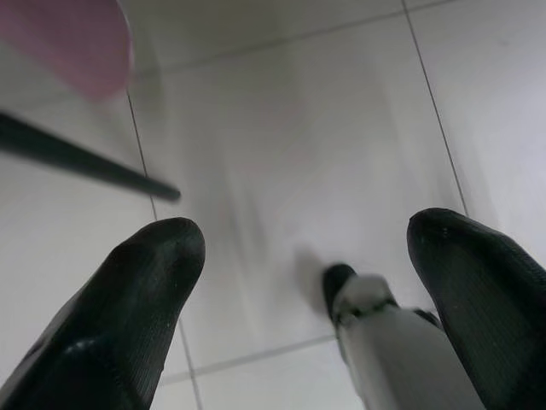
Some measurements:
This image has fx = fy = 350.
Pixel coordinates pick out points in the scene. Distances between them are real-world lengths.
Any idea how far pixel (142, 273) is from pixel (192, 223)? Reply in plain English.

The straight-line distance between pixel (142, 273) and pixel (192, 223) is 0.032 meters.

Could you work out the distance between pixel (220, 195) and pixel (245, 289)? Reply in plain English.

The direct distance between pixel (220, 195) and pixel (245, 289) works out to 0.178 meters.

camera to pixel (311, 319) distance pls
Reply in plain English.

The z-distance from the camera to pixel (311, 319) is 0.611 meters.

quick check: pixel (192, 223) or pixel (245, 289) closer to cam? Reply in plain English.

Comparing how far pixel (192, 223) and pixel (245, 289) are from the camera, the nearer is pixel (192, 223).

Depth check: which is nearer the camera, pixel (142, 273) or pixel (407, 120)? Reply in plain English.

Comparing how far pixel (142, 273) and pixel (407, 120) are from the camera, the nearer is pixel (142, 273).

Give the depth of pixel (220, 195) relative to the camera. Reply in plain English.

Seen from the camera, pixel (220, 195) lies at a depth of 0.644 meters.

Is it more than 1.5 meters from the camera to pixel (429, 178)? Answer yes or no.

no

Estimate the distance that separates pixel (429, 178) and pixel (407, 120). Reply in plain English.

From pixel (429, 178) to pixel (407, 120) it is 0.117 meters.

